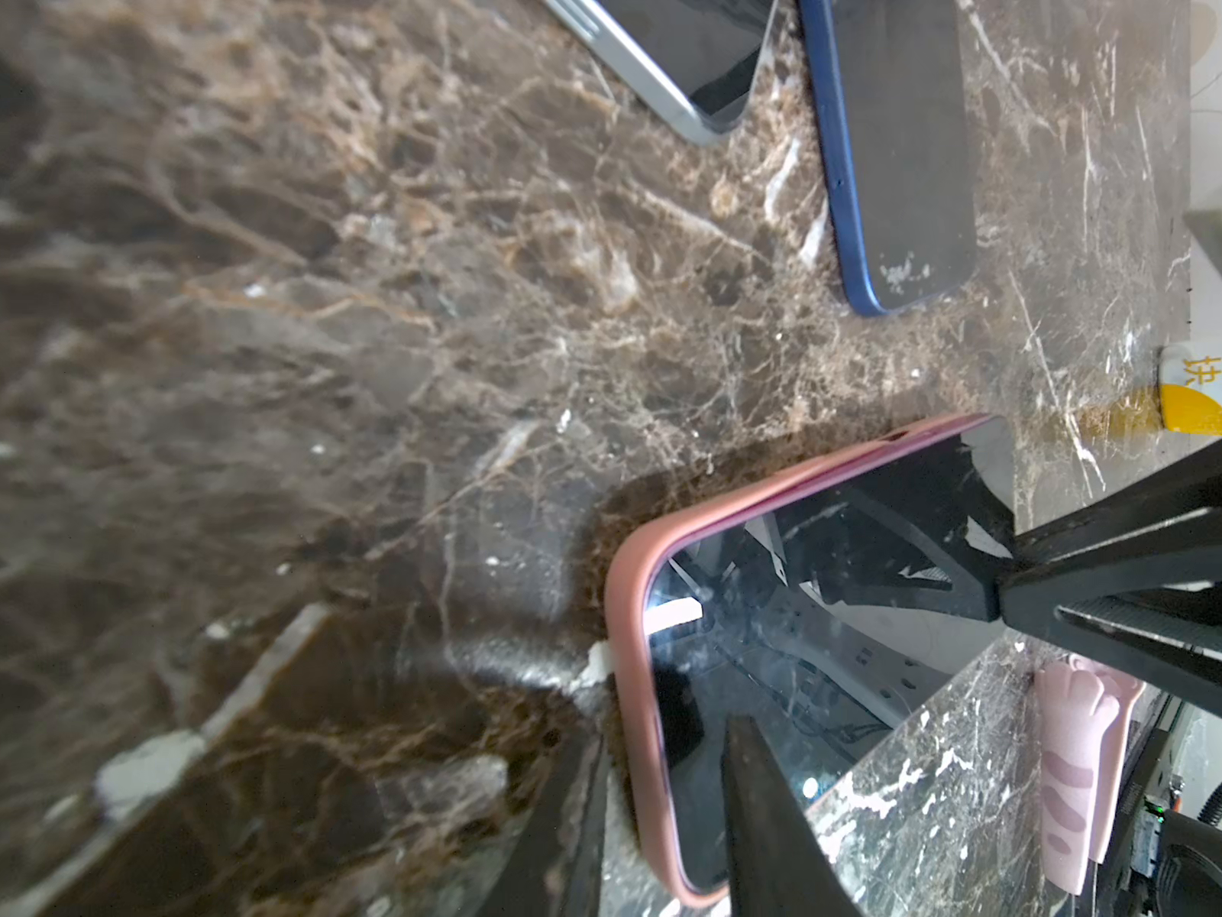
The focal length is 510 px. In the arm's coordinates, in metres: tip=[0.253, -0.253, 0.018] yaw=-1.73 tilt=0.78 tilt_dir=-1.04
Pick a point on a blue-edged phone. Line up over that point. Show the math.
Blue-edged phone: at (880, 46)
Where the gripper would land: (658, 756)
Error right in the image: about 0.076 m
Error up in the image: about 0.154 m
Image right, in the arm's axes = (cos(yaw), sin(yaw)) = (cos(-1.73), sin(-1.73)) = (-0.159, -0.987)
Image up, in the arm's axes = (-sin(yaw), cos(yaw)) = (0.987, -0.159)
Move = error right * image right + error up * image up = 0.076 * (-0.159, -0.987) + 0.154 * (0.987, -0.159) = (0.140, -0.099) m
New position = tip + move = (0.253, -0.253) + (0.140, -0.099) = (0.393, -0.352) m
Distance to move = sqrt(0.140^2 + (-0.099)^2) = 0.171 m
Lined up before moving (within 0.02 m)? 0.171 >= 0.02, so no
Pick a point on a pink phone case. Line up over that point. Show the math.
Pink phone case: at (804, 479)
Where the gripper would land: (658, 756)
Error right in the image: about 0.040 m
Error up in the image: about 0.046 m
Image right, in the arm's axes = (cos(yaw), sin(yaw)) = (cos(-1.73), sin(-1.73)) = (-0.159, -0.987)
Image up, in the arm's axes = (-sin(yaw), cos(yaw)) = (0.987, -0.159)
Move = error right * image right + error up * image up = 0.040 * (-0.159, -0.987) + 0.046 * (0.987, -0.159) = (0.039, -0.047) m
New position = tip + move = (0.253, -0.253) + (0.039, -0.047) = (0.292, -0.300) m
Distance to move = sqrt(0.039^2 + (-0.047)^2) = 0.061 m
Lined up before moving (within 0.02 m)? 0.061 >= 0.02, so no
